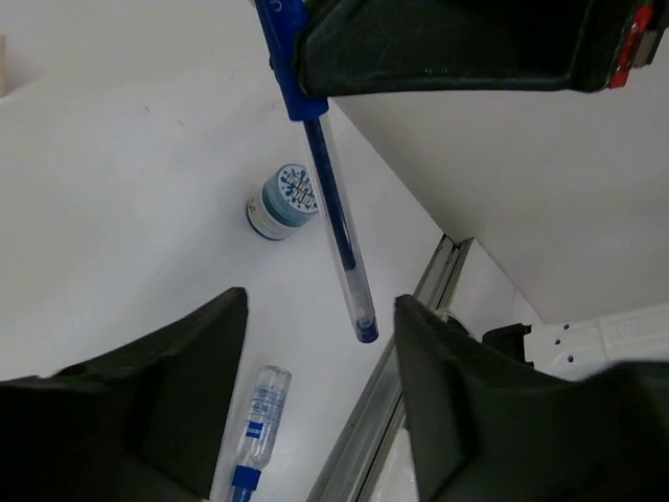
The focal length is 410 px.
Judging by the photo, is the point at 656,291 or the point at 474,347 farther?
the point at 656,291

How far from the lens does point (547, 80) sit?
11.5cm

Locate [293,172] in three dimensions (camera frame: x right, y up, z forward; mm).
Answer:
(-45, 90, 449)

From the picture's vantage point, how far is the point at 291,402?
42.3 centimetres

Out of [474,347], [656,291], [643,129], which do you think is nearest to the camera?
[474,347]

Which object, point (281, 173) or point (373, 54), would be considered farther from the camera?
point (281, 173)

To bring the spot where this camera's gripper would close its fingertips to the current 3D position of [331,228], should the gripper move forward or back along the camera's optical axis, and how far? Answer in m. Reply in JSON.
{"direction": "back", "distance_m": 0.025}

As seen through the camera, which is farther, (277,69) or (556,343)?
(556,343)

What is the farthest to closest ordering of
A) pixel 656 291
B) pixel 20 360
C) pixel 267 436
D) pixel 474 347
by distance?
1. pixel 656 291
2. pixel 267 436
3. pixel 20 360
4. pixel 474 347

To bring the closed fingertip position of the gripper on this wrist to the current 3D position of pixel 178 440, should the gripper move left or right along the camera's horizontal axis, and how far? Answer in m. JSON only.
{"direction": "left", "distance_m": 0.027}

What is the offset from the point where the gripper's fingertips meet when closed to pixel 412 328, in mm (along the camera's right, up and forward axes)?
(27, -3, -41)

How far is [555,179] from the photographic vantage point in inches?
24.76

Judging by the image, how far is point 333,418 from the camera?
1.466ft

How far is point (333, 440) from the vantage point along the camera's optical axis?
0.437 metres

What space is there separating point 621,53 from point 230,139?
0.453m

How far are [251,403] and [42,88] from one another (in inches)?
14.18

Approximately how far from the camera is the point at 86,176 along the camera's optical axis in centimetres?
38.2

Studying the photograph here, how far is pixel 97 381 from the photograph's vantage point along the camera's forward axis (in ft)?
0.220

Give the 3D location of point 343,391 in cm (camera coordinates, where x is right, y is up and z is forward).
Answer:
(1.0, -15.6, 46.8)

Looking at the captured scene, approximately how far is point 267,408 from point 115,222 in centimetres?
22.4

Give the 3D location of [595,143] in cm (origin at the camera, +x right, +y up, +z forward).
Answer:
(36.8, 15.6, 57.3)

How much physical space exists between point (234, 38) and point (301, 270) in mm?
350

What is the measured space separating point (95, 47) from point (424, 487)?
522 mm

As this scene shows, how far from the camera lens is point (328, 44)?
9.4 cm

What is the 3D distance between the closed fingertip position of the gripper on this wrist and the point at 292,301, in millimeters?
326

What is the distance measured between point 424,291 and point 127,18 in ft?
1.748

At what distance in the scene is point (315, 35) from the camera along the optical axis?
9.2cm
